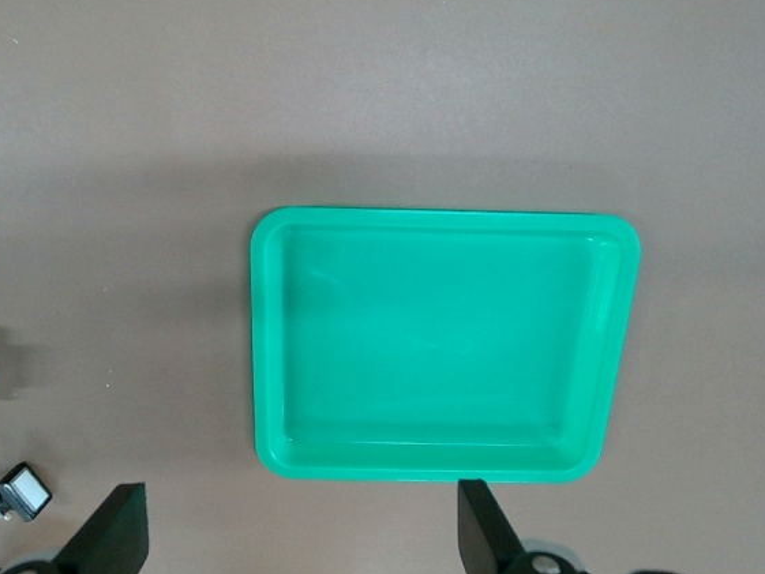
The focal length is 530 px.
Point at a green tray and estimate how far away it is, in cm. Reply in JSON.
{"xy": [435, 344], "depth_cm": 49.7}
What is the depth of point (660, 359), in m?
0.50
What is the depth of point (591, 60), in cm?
42.2
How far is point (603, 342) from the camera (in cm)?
47.7
